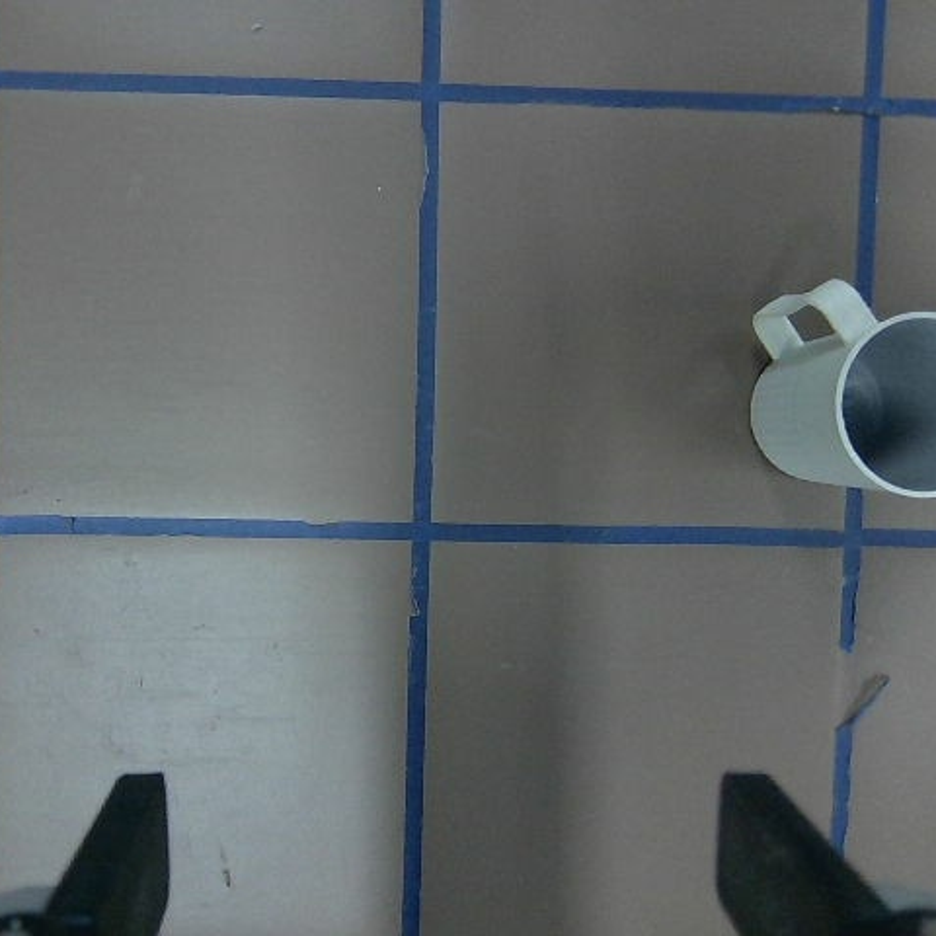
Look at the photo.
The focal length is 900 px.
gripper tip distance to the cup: 17.3 in
